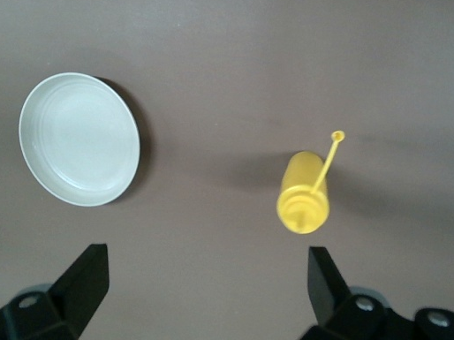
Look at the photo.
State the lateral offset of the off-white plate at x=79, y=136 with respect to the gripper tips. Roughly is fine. left 220 mm
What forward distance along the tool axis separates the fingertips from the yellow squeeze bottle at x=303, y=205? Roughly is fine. 142 mm
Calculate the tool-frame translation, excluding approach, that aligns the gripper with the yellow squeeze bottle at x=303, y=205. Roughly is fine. right 75 mm / down 25 mm
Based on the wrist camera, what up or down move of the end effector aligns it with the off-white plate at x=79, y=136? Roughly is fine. up 9 mm
